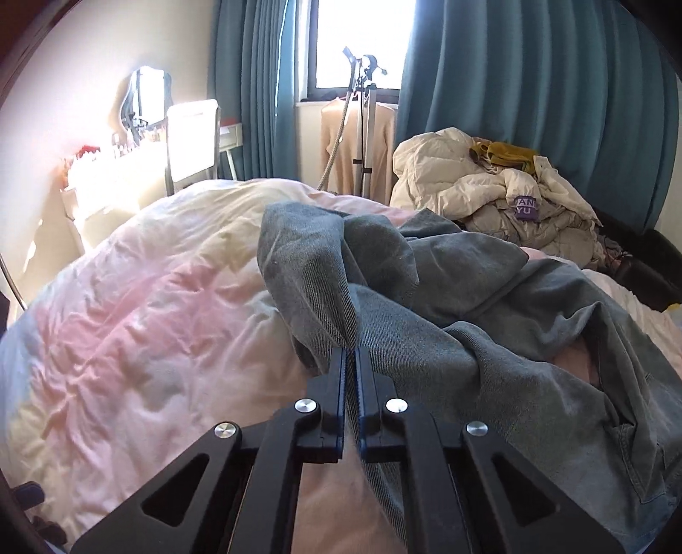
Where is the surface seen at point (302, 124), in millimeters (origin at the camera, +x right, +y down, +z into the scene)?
(-269, -990, 1358)

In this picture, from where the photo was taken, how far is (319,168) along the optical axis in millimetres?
1459

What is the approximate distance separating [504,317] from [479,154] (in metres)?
0.873

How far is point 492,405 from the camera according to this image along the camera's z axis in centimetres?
15.8

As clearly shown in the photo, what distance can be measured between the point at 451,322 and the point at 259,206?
0.337 m

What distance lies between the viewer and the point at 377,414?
0.075 metres

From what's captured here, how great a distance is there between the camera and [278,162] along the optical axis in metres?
1.462

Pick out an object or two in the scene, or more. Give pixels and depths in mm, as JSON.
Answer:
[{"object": "jeans", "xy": [426, 290], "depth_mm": 268}]

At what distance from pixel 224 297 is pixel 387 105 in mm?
1315

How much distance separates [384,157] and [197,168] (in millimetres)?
935

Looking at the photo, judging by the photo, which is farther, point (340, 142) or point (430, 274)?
point (340, 142)

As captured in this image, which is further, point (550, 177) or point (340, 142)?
point (340, 142)

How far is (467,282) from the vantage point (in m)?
0.269

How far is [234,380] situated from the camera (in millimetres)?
209

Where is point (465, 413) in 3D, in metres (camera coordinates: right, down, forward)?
(0.089, 0.095, 0.164)

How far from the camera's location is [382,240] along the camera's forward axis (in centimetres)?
21.8

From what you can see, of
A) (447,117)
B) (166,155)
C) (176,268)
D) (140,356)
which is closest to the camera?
(140,356)

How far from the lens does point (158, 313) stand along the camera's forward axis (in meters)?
0.237
